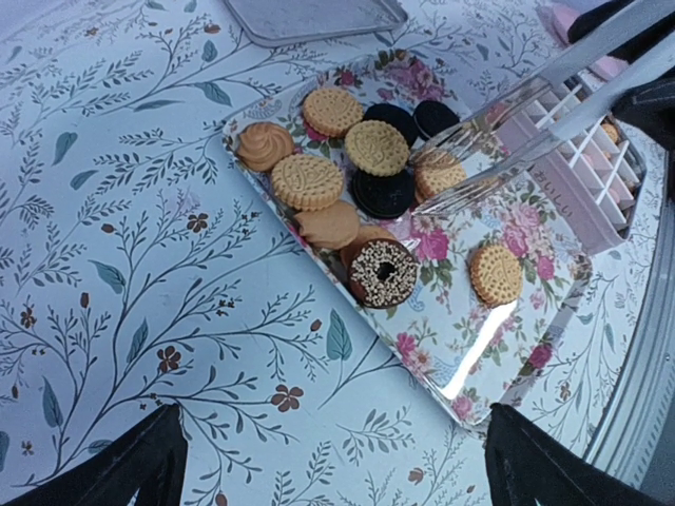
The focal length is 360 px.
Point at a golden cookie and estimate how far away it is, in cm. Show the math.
Location: (375, 147)
Endpoints: (354, 125), (400, 171)
Apparent span = √((400 − 354)² + (171 − 125)²) = 65 px
True span ≈ 4.8 cm
Distance from the camera = focal length × true span / apparent span = 360 × 4.8 / 65 = 26.6 cm
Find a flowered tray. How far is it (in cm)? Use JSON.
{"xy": [467, 350], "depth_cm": 24.1}
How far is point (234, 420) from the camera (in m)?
0.193
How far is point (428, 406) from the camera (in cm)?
22.4
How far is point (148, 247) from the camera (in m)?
0.213
